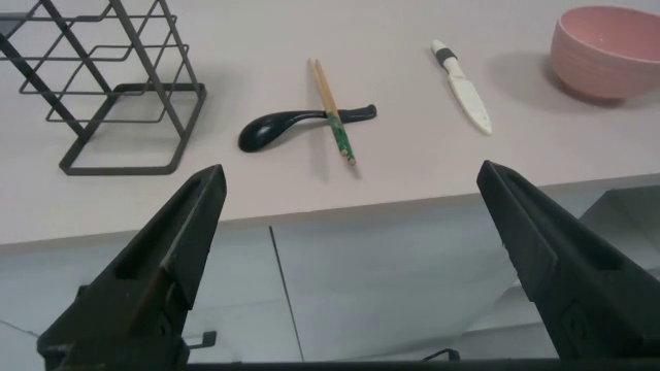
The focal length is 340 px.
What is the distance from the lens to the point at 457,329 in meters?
0.822

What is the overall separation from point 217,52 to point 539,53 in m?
0.469

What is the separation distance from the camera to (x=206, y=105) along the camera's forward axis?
0.390m

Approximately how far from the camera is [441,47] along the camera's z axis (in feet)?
1.539

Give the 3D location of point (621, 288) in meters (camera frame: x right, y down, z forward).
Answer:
(0.063, 0.021, 0.071)

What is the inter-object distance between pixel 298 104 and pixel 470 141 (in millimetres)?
194

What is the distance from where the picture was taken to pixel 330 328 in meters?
0.625

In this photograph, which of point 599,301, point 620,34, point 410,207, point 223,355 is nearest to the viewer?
point 599,301

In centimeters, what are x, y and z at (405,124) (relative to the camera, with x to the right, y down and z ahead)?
(8.5, -7.1, 36.9)

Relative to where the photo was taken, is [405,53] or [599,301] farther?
[405,53]

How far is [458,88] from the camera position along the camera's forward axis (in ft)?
1.346

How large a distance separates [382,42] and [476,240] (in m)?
0.313

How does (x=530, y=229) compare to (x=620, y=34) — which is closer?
(x=530, y=229)

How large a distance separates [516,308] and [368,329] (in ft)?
1.473

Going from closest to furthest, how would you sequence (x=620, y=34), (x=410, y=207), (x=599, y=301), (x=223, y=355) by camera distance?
(x=599, y=301) → (x=410, y=207) → (x=620, y=34) → (x=223, y=355)

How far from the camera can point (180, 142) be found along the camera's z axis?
1.096ft

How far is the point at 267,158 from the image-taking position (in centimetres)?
33.1

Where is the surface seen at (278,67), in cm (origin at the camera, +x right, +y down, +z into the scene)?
(-6.6, -16.2, 45.0)

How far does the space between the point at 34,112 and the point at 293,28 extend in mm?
361

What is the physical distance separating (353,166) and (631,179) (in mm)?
274

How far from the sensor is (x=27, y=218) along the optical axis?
0.288 metres

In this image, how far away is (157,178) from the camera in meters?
0.314

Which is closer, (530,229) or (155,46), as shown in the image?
(530,229)
